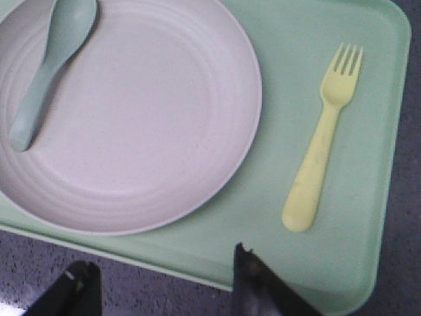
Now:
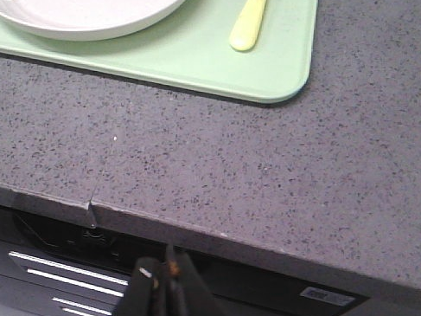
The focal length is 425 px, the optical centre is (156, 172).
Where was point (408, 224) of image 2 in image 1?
out of view
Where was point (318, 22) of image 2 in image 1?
[390, 181]
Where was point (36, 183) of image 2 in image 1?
out of view
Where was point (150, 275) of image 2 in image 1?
on the gripper
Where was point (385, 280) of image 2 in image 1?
out of view
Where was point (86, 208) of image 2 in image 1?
out of view
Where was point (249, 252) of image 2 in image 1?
out of view
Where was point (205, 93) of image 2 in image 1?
hidden
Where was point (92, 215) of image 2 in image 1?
out of view
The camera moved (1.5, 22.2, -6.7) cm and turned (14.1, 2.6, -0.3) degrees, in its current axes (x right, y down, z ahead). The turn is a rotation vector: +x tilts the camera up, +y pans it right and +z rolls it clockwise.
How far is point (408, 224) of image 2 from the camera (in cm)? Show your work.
In image 1: out of view, so can't triangulate
Depth by eye ≈ 28.9 cm
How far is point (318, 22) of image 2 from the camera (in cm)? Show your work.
In image 1: (390, 181)
Lens distortion: small
Corrected for the turn = (390, 181) rotated by (-14.1, -2.6, 0.3) degrees = (373, 288)
Disparity in y = 288 - 22 = 266 px
Pixels from centre = 288 - 172 = 116 px
Depth = (focal length × move down - pixels from centre × move ahead) / disparity = (425 × 22.2 - 116 × (-6.7)) / 266 = (9435 - (-777.2)) / 266 = 10212.2 / 266 = 38.4 cm
